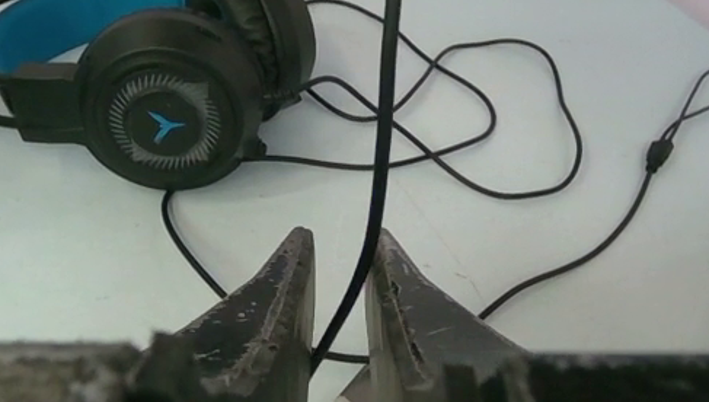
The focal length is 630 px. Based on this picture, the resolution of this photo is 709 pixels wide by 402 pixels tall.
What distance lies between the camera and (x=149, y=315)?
1.007 ft

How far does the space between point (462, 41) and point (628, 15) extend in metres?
0.197

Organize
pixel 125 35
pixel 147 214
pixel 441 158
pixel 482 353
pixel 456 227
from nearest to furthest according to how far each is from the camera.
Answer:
pixel 482 353
pixel 125 35
pixel 147 214
pixel 456 227
pixel 441 158

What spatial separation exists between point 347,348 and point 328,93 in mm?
205

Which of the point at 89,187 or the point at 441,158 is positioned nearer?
the point at 89,187

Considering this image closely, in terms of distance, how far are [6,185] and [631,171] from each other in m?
0.401

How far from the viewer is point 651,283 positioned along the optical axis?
372 mm

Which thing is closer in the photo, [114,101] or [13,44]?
[114,101]

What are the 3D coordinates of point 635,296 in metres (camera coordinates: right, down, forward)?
(0.160, 0.054, 0.364)

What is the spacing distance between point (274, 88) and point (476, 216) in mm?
145

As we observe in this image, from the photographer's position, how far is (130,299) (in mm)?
311

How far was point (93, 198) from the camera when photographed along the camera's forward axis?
0.350 metres

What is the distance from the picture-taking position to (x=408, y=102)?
1.496 feet

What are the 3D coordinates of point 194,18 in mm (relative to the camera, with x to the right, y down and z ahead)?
(-82, -93, 313)

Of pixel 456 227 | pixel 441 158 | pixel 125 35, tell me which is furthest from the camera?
pixel 441 158

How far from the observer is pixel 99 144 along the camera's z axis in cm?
32.4

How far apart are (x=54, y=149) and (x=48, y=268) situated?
8.9cm

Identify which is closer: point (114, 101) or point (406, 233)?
point (114, 101)

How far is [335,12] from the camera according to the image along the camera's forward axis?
52.8cm

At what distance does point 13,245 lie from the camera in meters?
0.322

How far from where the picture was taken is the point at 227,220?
35.6cm

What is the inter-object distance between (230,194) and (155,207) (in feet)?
0.143

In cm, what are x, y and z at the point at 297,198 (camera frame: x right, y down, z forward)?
(-3.4, -0.2, 37.5)
